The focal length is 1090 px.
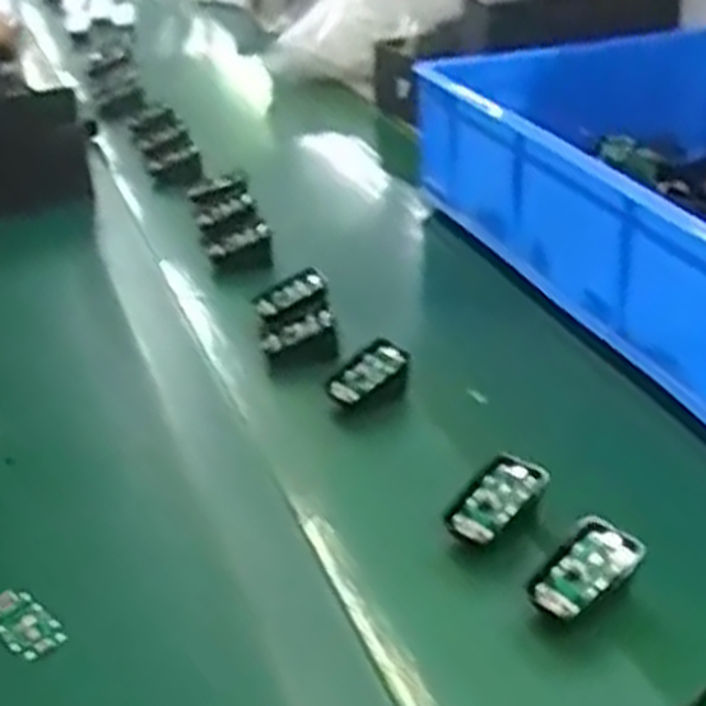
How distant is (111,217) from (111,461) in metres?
0.554

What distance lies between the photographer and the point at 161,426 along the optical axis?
900 mm

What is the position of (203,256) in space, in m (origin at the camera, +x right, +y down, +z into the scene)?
(-0.157, -0.100, 1.152)

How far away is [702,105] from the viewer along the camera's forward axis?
130.6 cm

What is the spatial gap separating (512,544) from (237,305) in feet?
1.470

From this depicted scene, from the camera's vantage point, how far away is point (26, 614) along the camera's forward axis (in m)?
0.677

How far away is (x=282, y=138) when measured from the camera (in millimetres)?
1915

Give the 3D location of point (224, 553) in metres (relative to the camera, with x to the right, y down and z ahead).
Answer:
(-0.093, 0.145, 0.781)

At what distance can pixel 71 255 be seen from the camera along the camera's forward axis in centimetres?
124.8

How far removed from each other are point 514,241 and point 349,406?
0.968 feet

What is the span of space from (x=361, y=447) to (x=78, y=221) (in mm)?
624

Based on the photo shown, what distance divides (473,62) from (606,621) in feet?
2.762

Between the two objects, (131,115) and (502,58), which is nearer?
(502,58)

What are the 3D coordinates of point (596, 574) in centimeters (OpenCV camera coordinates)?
(14.6, 13.4, 65.6)

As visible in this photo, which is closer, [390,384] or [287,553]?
[287,553]

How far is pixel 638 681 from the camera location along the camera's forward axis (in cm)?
65.0

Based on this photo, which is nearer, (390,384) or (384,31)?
(390,384)

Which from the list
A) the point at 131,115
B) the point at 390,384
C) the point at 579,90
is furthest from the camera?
the point at 131,115

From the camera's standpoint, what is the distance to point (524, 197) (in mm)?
1052

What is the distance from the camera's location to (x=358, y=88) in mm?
1895

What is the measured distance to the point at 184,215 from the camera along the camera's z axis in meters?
1.278

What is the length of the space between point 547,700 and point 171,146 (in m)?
0.934

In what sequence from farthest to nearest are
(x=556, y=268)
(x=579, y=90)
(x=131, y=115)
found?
1. (x=131, y=115)
2. (x=579, y=90)
3. (x=556, y=268)
